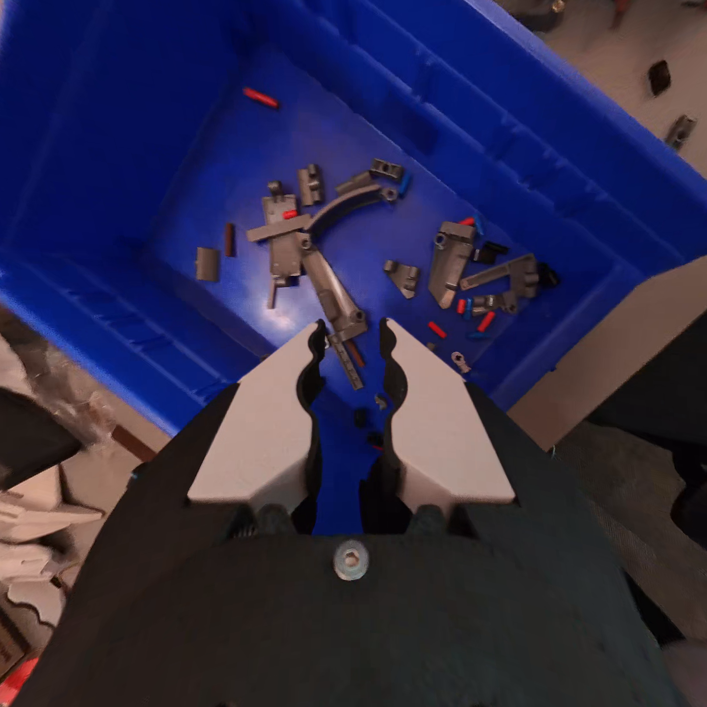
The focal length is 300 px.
Question: Which one is closer to the lens, the point at [128, 67] or the point at [518, 151], in this image? Tell me briefly.
Answer: Should be the point at [518, 151].

Question: Of the point at [264, 265] and the point at [429, 425], which has the smaller depth? Tell me briefly.
Answer: The point at [429, 425], it seems.

Question: What is the distance between the camera and the point at [354, 422]? In cm, please. Tell me briefly.
Answer: 24.0 centimetres or so.

Question: How far into the scene is the point at [90, 389], counting from the camera? In cm, please. Tell me briefly.
Answer: Depth: 24.5 centimetres.

Question: Could you estimate how far the point at [554, 379] is from the camera? In cm, please. Tell me briefly.
Answer: Maybe 21.7 centimetres.

